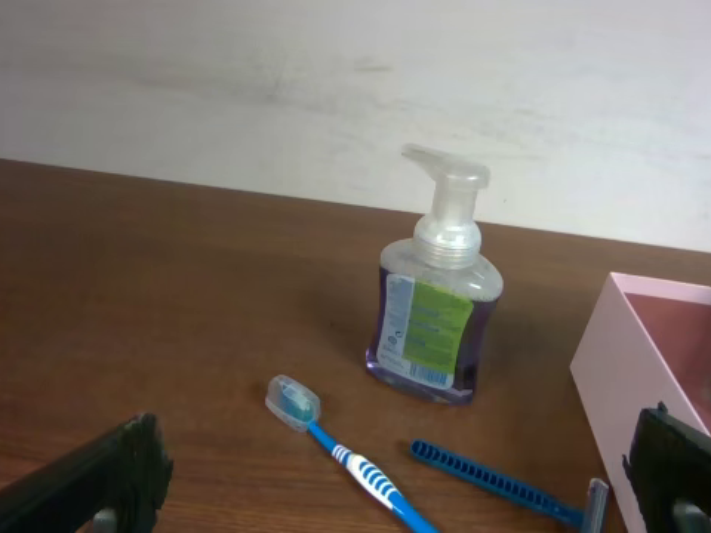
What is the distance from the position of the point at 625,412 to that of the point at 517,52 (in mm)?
408

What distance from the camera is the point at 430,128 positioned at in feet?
1.877

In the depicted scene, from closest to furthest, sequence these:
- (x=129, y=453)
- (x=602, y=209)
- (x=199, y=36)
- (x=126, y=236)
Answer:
(x=129, y=453) < (x=126, y=236) < (x=199, y=36) < (x=602, y=209)

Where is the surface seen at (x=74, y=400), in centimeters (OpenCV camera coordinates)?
(-17.5, 8.4, 31.9)

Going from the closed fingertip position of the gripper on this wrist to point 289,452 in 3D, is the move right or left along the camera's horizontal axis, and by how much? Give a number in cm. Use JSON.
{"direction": "left", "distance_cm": 4.8}

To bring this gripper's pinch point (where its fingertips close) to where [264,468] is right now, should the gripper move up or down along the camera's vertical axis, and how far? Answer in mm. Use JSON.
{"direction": "down", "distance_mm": 83}

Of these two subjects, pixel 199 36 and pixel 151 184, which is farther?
pixel 151 184

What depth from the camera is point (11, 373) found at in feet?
1.102

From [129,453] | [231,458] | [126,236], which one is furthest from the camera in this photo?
[126,236]

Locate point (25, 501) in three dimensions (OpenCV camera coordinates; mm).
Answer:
(-43, 31, 67)

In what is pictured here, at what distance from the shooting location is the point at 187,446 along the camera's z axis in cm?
29.4

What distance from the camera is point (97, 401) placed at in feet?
1.045

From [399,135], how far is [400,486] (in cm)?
41.8

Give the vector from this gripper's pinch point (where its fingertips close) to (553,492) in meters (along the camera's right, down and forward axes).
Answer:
(0.111, 0.103, 0.184)

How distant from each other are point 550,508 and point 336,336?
7.82 inches

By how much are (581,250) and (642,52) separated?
233 millimetres

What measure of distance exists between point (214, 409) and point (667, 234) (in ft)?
1.959

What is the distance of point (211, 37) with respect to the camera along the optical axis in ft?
1.807

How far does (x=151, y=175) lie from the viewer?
0.644 meters

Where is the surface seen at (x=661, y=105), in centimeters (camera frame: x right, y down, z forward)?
(35.7, -18.8, 52.5)

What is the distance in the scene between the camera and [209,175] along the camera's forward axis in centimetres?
63.6

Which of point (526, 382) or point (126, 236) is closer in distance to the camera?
point (526, 382)

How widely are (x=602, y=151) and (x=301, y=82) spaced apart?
370 mm

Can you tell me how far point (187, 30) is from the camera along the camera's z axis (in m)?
0.550

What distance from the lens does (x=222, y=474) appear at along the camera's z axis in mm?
278

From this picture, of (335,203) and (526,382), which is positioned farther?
(335,203)

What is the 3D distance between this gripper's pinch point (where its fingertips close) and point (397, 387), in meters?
0.256
